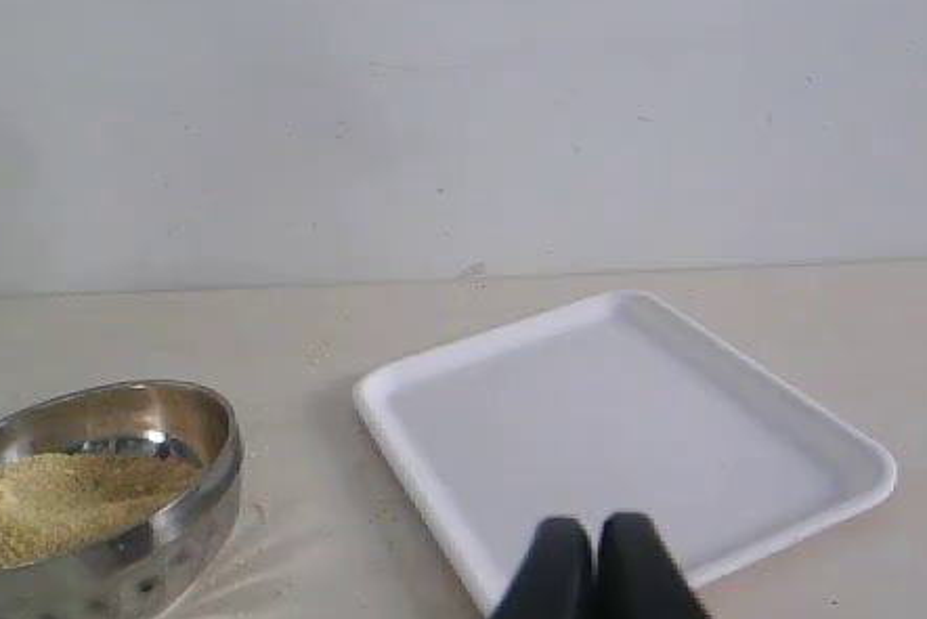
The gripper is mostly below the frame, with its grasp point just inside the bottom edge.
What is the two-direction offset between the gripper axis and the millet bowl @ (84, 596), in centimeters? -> left: 19 cm and down: 17 cm
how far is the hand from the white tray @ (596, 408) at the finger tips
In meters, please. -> 0.43 m
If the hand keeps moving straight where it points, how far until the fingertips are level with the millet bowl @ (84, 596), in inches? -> 9 in
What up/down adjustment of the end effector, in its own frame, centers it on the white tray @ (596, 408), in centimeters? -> down: 17 cm
